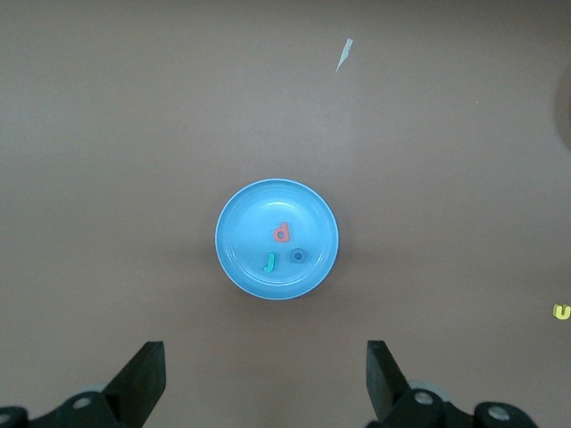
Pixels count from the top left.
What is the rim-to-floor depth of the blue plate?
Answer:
20 millimeters
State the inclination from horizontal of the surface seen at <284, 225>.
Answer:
3 degrees
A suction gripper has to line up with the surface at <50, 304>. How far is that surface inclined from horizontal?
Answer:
0 degrees
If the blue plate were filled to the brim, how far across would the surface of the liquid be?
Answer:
186 millimeters
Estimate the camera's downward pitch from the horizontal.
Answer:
84 degrees
